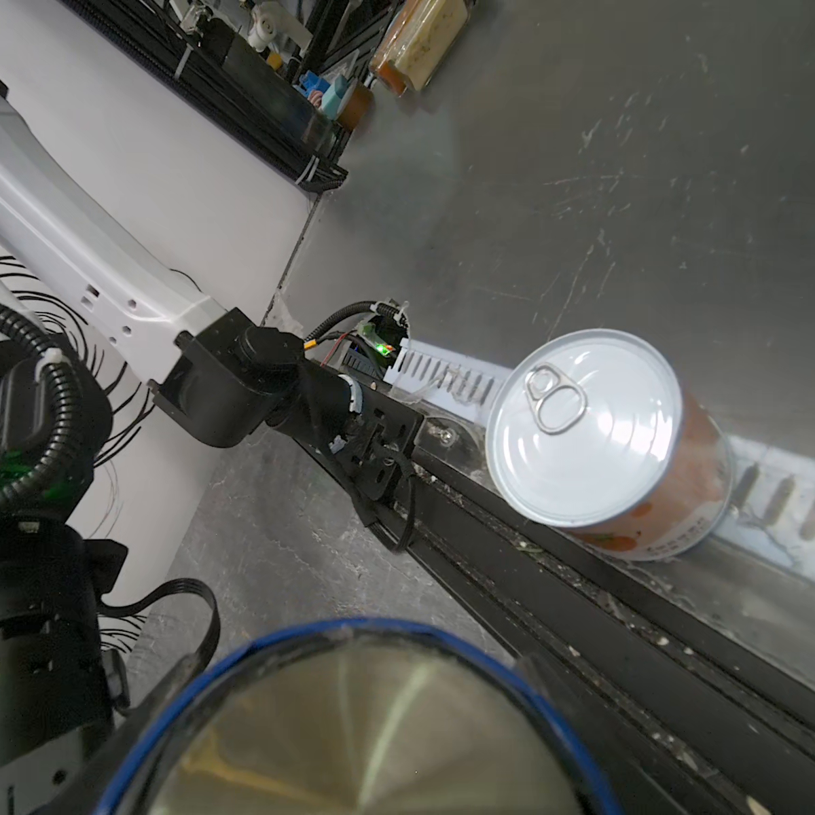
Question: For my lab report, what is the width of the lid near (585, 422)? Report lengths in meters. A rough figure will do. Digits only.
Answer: 0.07

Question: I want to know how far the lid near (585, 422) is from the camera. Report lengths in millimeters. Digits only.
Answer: 178

